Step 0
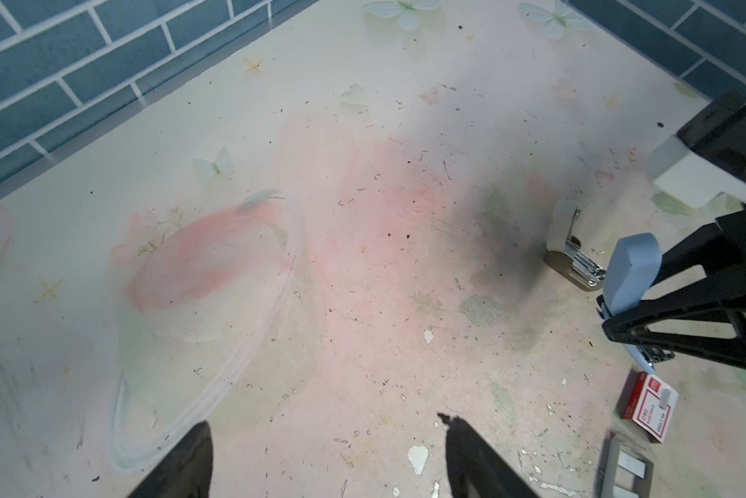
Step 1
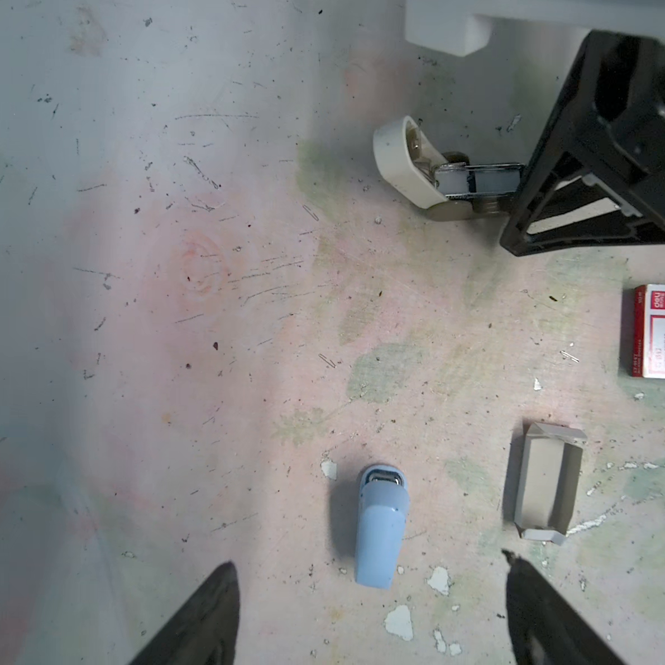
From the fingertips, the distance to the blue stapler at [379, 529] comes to eleven centimetres.
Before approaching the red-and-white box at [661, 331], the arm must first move seventeen centimetres right and zero centimetres up.
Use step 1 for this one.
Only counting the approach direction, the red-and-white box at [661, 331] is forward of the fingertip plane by fourteen centimetres.
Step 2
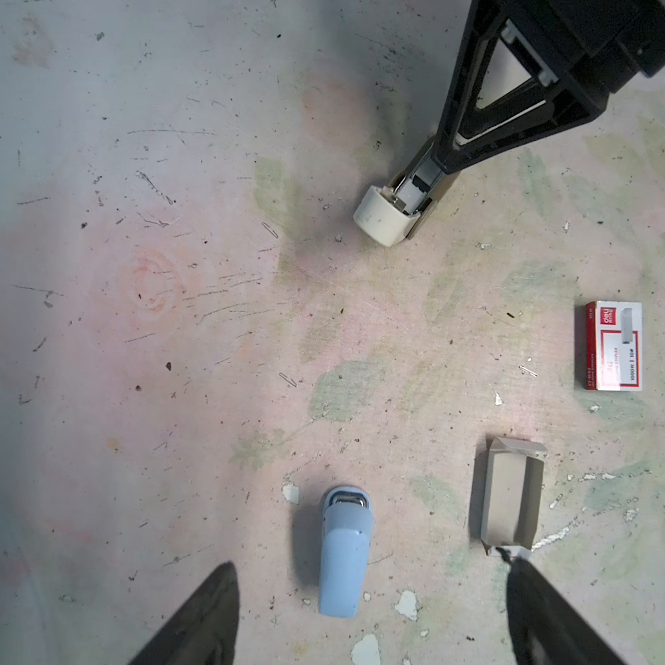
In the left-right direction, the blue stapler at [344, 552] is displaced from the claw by one centimetre left.
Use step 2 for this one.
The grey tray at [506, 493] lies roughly seventeen centimetres from the fingertips.
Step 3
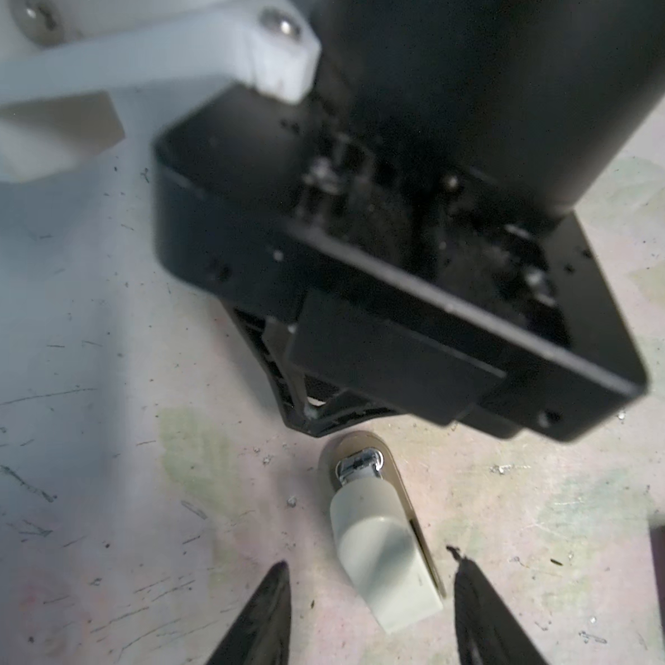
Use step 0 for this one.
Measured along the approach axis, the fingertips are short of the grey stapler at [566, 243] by twenty-three centimetres.
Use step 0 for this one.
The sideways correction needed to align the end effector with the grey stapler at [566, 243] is twenty-five centimetres right.
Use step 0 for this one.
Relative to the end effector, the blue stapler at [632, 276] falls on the right.
